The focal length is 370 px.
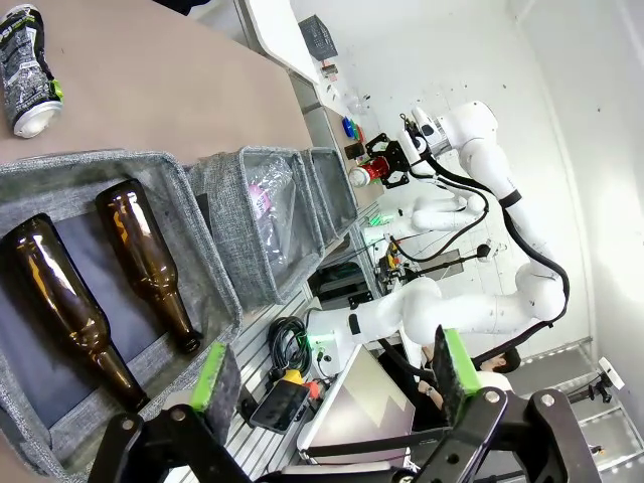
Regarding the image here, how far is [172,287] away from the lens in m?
0.367

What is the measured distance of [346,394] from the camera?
40.23 inches

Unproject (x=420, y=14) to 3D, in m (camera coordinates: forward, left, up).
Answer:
(2.947, -0.941, 2.249)

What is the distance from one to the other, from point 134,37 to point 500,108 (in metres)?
3.420

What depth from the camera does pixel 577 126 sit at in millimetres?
2480

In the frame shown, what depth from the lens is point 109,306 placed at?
12.74 inches

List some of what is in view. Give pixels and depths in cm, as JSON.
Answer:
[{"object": "dark can", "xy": [29, 68], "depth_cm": 23.0}, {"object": "Bottle basket", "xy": [206, 257], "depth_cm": 40.1}]

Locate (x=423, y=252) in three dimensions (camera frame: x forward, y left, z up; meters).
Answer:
(2.967, -0.837, -0.041)

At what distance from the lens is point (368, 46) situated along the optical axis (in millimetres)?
3178

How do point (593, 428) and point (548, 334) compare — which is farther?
point (548, 334)

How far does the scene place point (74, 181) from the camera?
30.3cm

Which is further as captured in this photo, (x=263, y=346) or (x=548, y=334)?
(x=548, y=334)

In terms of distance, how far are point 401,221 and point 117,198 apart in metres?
1.954

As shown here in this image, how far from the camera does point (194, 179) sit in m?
0.460

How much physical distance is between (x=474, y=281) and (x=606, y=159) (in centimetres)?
190.1

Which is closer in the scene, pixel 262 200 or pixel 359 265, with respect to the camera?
pixel 262 200

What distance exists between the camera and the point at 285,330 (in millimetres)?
912

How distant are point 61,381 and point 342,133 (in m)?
2.067
